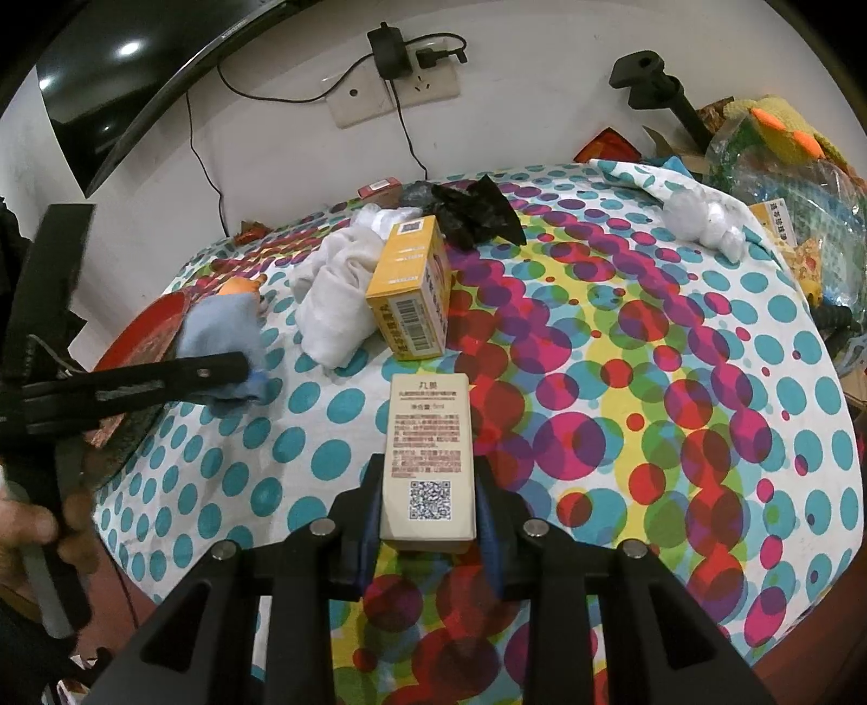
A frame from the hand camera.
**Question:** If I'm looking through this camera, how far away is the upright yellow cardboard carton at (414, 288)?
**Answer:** 15.8 cm

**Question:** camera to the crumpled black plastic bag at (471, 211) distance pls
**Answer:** 24.3 cm

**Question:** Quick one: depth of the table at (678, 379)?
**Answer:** 13.7 cm

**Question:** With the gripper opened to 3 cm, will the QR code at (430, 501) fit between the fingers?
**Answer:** yes

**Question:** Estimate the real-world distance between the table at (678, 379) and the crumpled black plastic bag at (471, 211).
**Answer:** 19.4 cm

